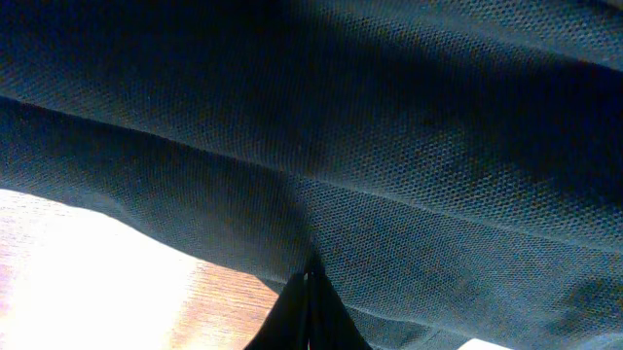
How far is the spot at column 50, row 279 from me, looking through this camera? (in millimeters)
166 millimeters, roughly.

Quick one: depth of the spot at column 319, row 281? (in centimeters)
The depth is 8.4 centimeters.

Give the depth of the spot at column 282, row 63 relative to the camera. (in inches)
About 2.9 inches from the camera.

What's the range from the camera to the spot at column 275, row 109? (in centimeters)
About 7.3 centimeters from the camera.

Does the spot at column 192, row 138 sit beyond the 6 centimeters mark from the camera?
yep

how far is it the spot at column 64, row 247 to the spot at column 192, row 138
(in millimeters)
Approximately 120 millimeters.

